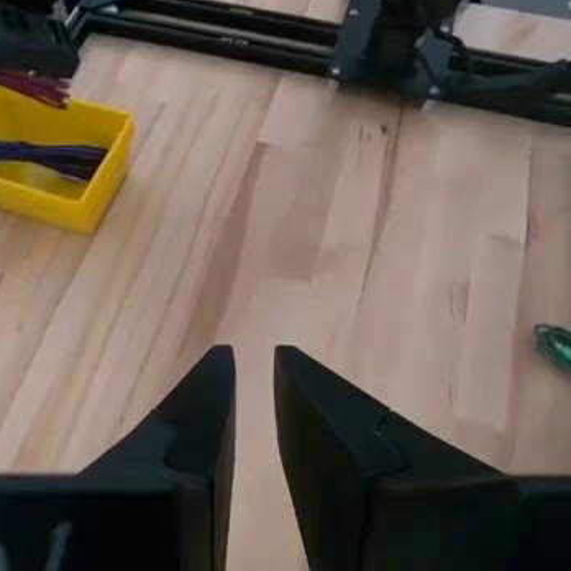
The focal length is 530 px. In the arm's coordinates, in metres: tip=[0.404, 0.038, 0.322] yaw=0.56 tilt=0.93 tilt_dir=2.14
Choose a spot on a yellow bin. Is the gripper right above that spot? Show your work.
Yellow bin: at (23, 187)
Going straight down, the gripper lands at: (230, 555)
Gap right in the image ~ -0.175 m
Gap up in the image ~ 0.275 m
Image right, in the arm's axes = (cos(yaw), sin(yaw)) = (cos(0.56), sin(0.56)) = (0.847, 0.531)
Image up, in the arm's axes = (-sin(yaw), cos(yaw)) = (-0.531, 0.847)
Move = gap right * image right + gap up * image up = -0.175 * (0.847, 0.531) + 0.275 * (-0.531, 0.847) = (-0.294, 0.140) m
New position = tip + move = (0.404, 0.038) + (-0.294, 0.140) = (0.110, 0.178) m
Distance to move = sqrt((-0.294)**2 + 0.140**2) = 0.326 m
Lined up (within 0.02 m)? 0.326 >= 0.02, so no
